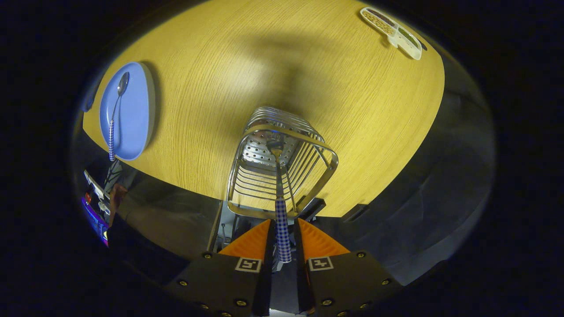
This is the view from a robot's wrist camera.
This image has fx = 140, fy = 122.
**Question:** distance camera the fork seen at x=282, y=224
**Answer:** roughly 12.0 cm

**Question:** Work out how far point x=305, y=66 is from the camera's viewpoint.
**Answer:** roughly 13.4 cm

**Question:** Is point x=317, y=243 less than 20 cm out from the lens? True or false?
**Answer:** true

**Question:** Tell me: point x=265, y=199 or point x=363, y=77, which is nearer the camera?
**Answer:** point x=363, y=77

